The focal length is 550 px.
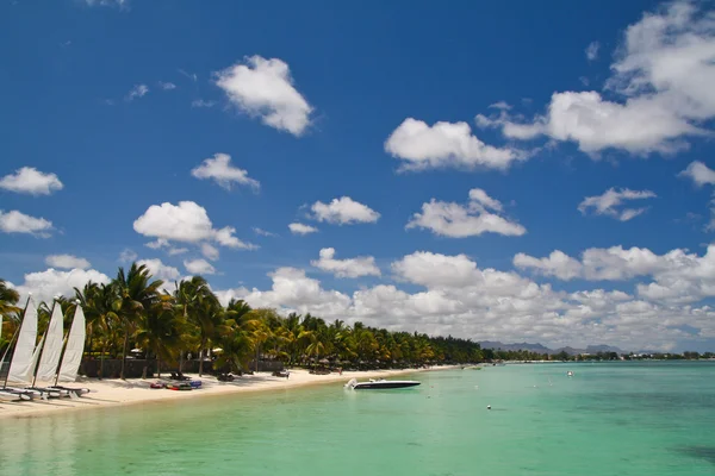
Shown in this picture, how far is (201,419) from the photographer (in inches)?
1190

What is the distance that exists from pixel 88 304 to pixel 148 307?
4424mm

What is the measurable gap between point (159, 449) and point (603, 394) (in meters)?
51.6

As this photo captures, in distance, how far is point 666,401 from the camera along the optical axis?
162 ft

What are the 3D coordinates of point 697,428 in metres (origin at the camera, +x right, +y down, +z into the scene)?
(19.14, 10.76, 31.09)

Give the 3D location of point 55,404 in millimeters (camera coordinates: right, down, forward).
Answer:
(-17730, 9757, 32438)

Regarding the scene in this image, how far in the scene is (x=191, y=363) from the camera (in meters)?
59.8

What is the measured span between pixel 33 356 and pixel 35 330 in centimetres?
187

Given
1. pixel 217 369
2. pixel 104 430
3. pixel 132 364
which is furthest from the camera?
pixel 217 369

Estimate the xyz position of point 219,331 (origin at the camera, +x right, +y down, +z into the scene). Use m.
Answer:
(-13.54, 9.20, 54.38)

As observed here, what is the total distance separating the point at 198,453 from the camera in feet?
68.3

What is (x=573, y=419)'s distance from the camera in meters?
35.1

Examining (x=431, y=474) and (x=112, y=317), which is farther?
(x=112, y=317)

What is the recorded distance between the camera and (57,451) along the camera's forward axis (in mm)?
20094

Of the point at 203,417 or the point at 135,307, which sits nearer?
the point at 203,417

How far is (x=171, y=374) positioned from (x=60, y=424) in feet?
87.2

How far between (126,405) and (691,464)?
31177 mm

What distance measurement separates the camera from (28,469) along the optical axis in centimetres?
1739

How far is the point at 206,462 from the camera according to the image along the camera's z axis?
19.5 m

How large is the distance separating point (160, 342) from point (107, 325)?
4234 mm

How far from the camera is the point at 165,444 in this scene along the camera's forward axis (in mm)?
22422

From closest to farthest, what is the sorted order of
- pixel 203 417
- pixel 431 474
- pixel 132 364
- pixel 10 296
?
pixel 431 474
pixel 203 417
pixel 10 296
pixel 132 364

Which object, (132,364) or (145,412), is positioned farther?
(132,364)
